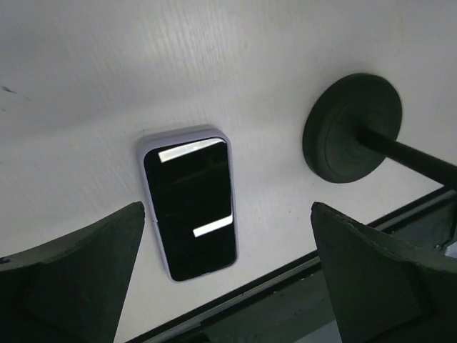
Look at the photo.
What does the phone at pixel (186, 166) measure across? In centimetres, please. 7.4 cm
